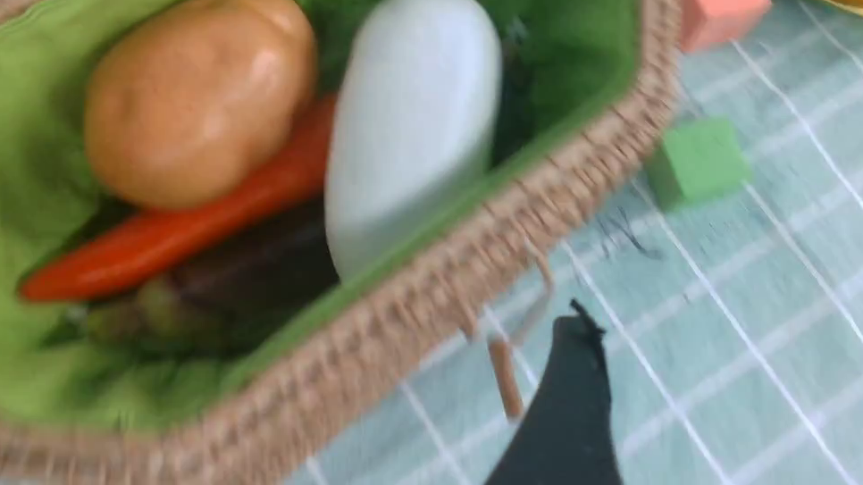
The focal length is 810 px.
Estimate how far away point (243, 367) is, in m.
0.23
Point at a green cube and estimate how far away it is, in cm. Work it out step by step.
Pixel: (698, 169)
Edges: (649, 179), (738, 146)
Span in pixels = √((738 - 649)² + (179 - 146)²) = 95 px
Physical span ≈ 4.3 cm
Distance = focal length · physical span / span in pixels = 810 · 4.3 / 95 = 36.7 cm
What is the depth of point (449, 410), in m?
0.35
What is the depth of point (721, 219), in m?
0.40
